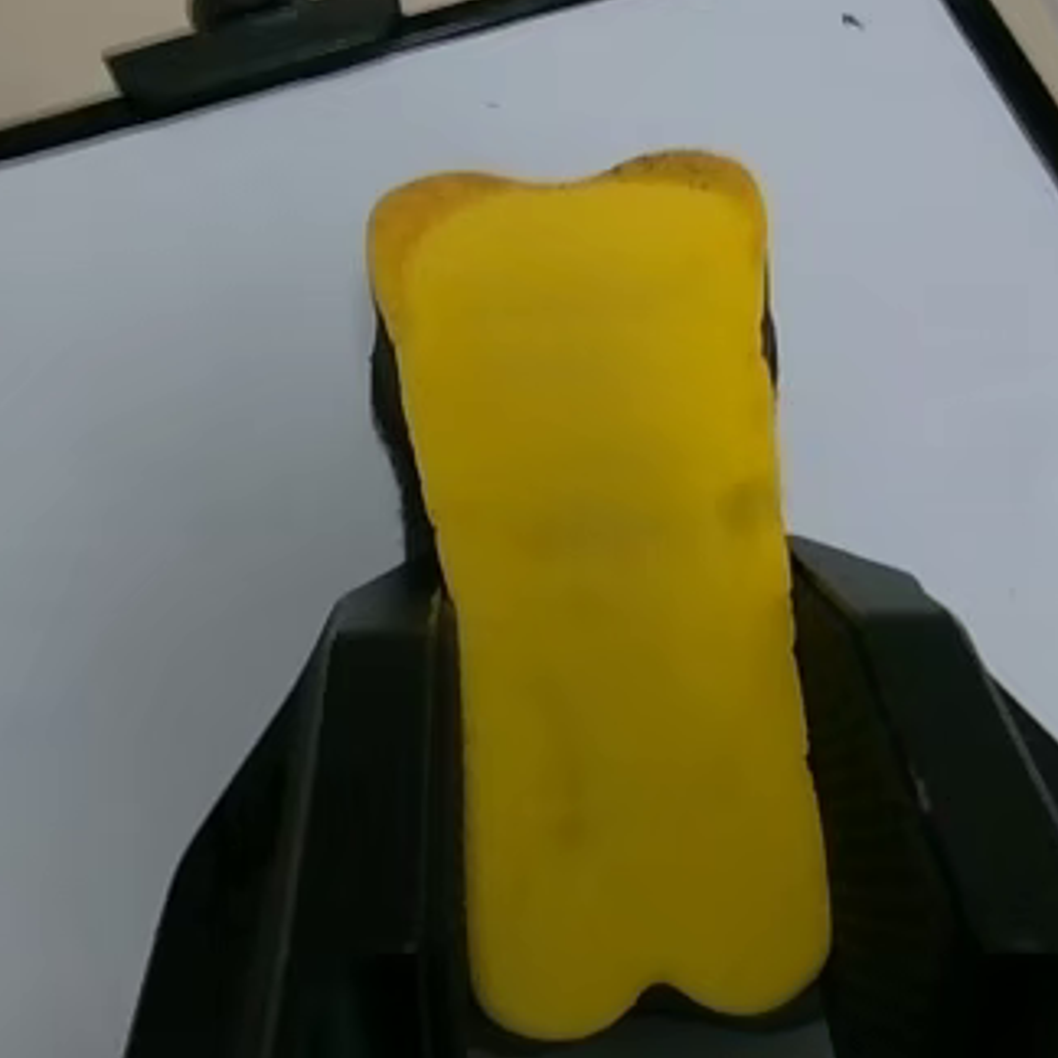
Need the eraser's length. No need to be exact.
60 mm.
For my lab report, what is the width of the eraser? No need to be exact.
23 mm.
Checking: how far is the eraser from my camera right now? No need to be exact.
88 mm.
